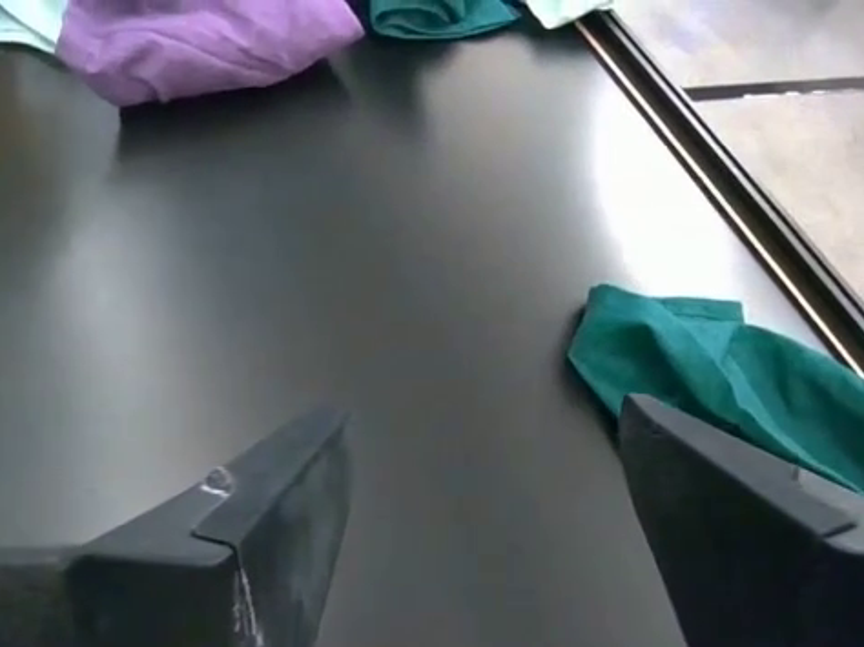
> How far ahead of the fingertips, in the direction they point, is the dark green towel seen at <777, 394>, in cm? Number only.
20.8
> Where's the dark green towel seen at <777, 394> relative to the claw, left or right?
right
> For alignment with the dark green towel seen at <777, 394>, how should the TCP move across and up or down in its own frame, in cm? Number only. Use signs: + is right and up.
(17.8, -9.8)
